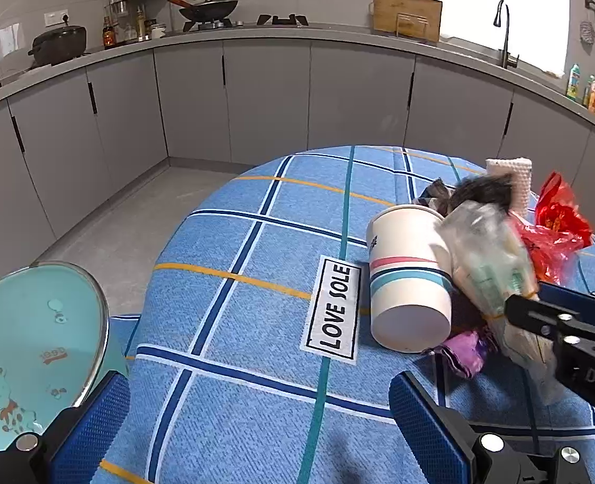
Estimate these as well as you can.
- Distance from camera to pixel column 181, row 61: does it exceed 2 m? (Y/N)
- N
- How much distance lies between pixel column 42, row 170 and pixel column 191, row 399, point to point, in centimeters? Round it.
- It comes to 128 cm.
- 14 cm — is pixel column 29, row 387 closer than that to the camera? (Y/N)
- N
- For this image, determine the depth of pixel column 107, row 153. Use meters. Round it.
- Roughly 1.30 m from the viewpoint.
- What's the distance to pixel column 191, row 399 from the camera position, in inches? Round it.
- Depth: 6 in.
